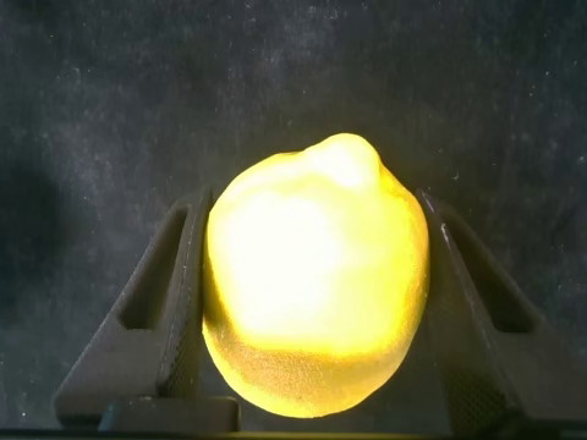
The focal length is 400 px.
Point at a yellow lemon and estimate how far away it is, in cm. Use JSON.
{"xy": [317, 236], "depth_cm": 9.6}
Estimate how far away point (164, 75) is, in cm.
12.0
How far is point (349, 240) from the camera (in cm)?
9.6
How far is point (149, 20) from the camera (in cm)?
11.4
